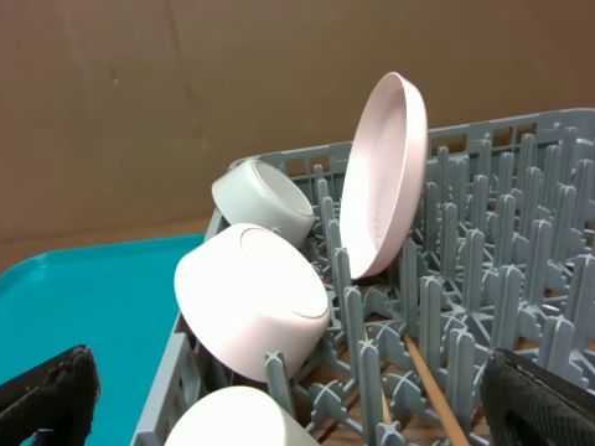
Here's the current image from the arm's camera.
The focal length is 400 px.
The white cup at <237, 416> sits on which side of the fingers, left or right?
I'd say left.

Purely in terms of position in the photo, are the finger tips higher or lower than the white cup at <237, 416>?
In the photo, the finger tips appear higher than the white cup at <237, 416>.

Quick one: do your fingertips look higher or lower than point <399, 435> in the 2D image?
The fingertips are higher in the 2D image.

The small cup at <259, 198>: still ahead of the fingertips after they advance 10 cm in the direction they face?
yes

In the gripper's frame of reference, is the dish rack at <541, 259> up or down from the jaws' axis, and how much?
Move 9.0 cm down.

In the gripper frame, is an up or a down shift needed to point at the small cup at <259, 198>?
The gripper should go down.

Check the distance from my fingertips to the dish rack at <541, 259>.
Something like 30.4 cm.

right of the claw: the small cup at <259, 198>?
no

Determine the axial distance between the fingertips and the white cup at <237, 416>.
4.4 cm ahead.

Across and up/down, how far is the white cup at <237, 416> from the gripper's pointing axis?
Shift 2.1 cm left and 7.0 cm down.

